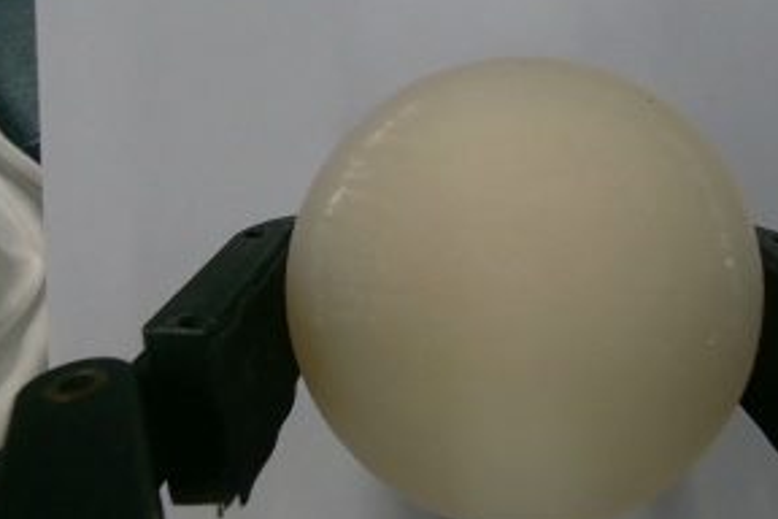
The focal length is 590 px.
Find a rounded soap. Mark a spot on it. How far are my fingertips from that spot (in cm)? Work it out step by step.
Where the fingertips would meet: at (496, 242), depth ≈ 11.2 cm
Rounded soap: at (525, 263), depth ≈ 7.2 cm
Ahead = object depth − fingertip depth = 7.2 − 11.2 = -4.0 cm
Right of the fingertips ≈ 0.0 cm
Down from the fingertips ≈ 0.0 cm
Total distance = √(ahead² + right² + down²) = √((-4.0)² + 0.0² + 0.0²) = 4.0 cm
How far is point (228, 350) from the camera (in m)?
0.066
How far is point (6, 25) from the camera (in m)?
0.255
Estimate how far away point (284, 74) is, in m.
0.132
